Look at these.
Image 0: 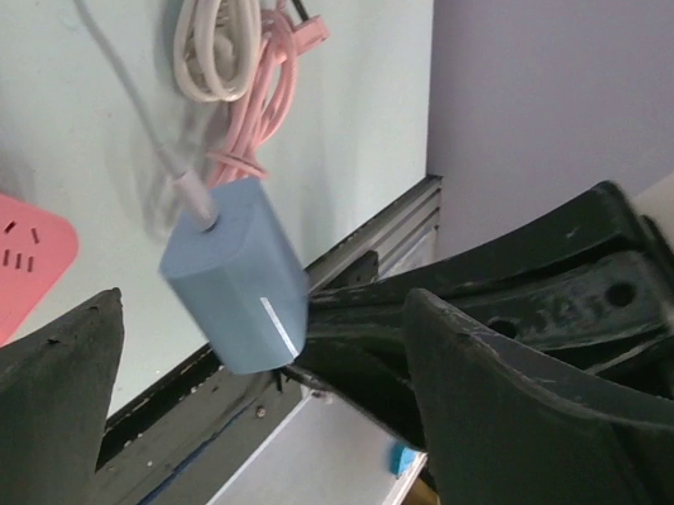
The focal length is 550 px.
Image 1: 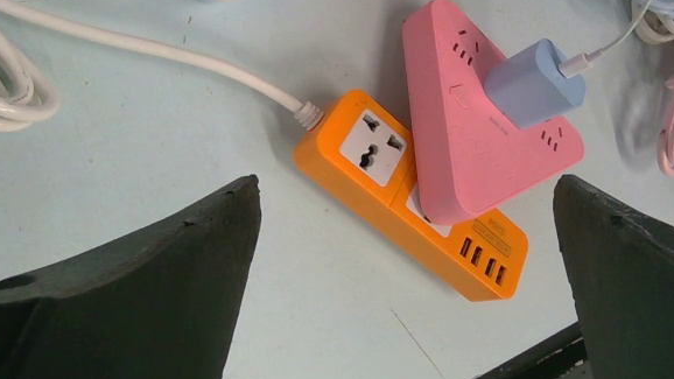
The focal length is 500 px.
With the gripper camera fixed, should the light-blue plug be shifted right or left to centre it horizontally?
left
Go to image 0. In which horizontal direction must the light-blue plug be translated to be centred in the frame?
right
